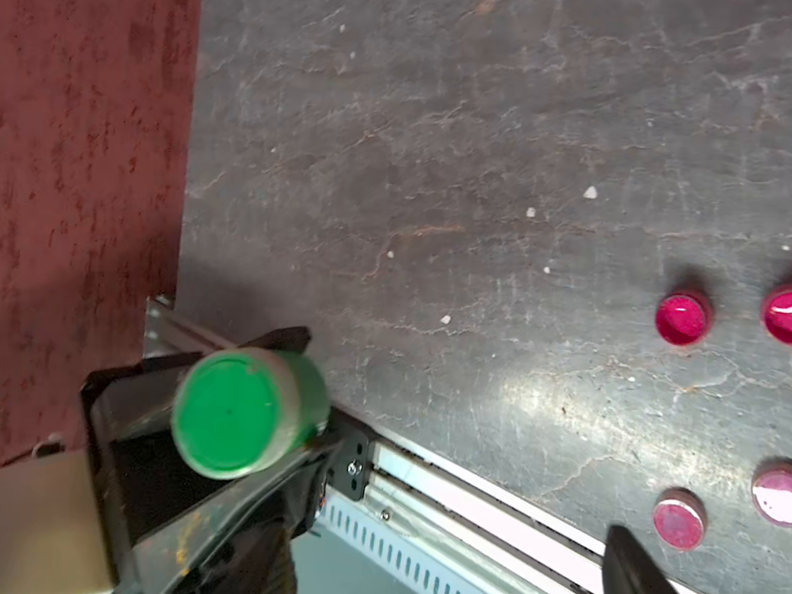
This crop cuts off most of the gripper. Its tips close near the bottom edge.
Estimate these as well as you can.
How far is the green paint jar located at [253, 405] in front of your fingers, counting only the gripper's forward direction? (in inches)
1.9 inches
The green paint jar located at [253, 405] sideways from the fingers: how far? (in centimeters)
Left: 5.6 centimeters
